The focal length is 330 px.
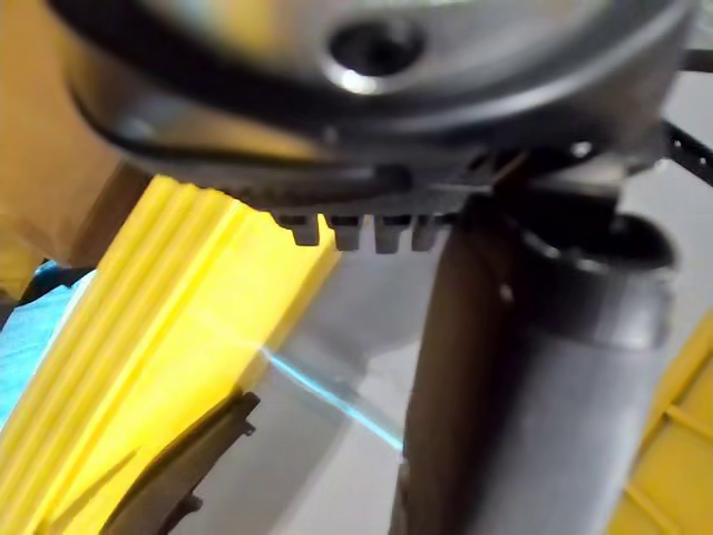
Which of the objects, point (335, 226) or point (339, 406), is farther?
point (339, 406)

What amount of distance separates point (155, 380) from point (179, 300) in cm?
8.1

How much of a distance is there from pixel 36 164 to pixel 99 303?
1.206ft

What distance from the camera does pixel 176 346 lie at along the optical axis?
0.736ft

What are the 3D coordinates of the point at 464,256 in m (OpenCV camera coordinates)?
(0.017, -0.005, 0.061)

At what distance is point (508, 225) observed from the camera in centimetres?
5.1

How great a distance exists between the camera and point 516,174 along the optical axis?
2.08 inches

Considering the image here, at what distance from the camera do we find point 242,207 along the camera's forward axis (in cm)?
18.0

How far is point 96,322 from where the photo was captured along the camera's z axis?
7.28 inches

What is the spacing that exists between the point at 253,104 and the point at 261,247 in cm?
22.3

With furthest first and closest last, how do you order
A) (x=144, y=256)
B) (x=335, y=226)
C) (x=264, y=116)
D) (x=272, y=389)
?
(x=272, y=389), (x=144, y=256), (x=335, y=226), (x=264, y=116)

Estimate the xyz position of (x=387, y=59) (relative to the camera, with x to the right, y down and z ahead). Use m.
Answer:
(0.002, -0.029, 0.042)

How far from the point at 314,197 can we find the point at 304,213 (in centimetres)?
1.6

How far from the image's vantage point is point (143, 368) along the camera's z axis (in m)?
0.201

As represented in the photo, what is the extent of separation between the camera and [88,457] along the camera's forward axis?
0.208 m

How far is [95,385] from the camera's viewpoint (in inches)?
7.48

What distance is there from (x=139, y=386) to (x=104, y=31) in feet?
0.749

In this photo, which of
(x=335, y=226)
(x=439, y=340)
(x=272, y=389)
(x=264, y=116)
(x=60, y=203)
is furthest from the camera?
(x=272, y=389)

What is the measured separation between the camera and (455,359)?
0.061 meters

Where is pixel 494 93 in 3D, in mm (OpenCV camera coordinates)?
(15, -24, 41)

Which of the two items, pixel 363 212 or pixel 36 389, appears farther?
pixel 36 389

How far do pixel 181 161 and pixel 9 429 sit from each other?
0.854ft

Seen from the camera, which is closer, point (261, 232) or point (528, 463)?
point (528, 463)
